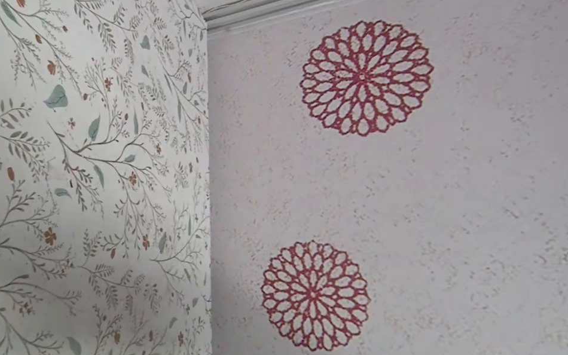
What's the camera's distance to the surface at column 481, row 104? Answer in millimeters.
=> 780 millimeters
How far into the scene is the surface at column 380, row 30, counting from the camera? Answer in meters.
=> 0.833 meters
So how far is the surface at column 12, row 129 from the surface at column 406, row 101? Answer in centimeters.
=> 67.4 centimeters
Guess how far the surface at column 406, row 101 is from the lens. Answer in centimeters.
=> 79.8 centimeters
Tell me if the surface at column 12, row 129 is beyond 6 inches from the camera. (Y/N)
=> Y
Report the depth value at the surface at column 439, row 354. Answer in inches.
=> 27.7 inches
